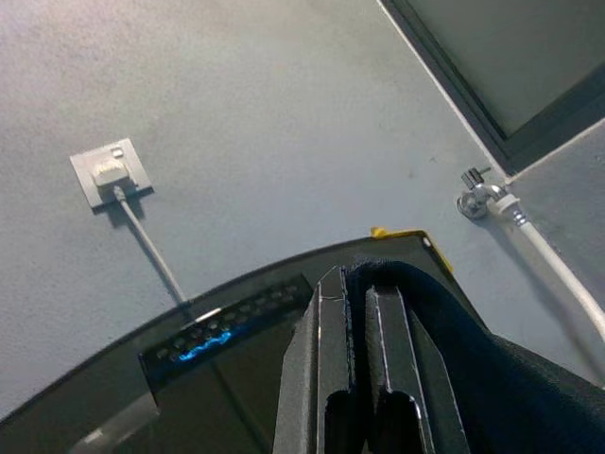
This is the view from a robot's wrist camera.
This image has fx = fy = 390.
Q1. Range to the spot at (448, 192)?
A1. 63.6 centimetres

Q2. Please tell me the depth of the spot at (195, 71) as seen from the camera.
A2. 61.0 centimetres

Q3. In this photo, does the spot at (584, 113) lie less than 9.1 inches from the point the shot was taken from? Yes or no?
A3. no

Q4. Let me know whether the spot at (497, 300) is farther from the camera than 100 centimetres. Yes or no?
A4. no

